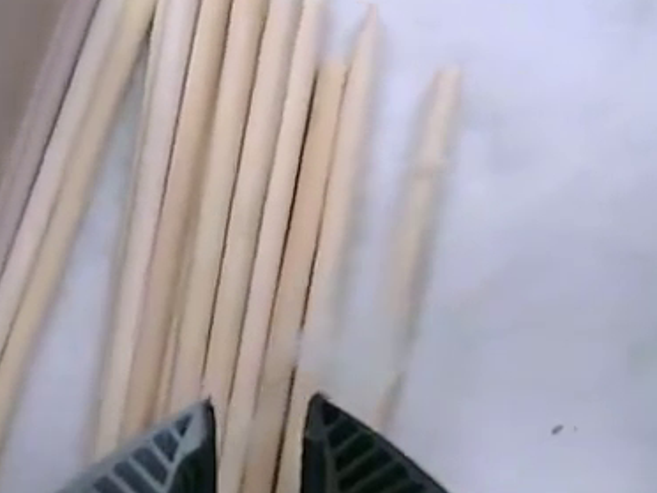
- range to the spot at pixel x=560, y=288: 15 cm.
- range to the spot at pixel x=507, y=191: 15 cm.
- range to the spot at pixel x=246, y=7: 16 cm.
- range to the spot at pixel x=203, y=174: 16 cm.
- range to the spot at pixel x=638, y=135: 15 cm.
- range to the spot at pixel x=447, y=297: 15 cm.
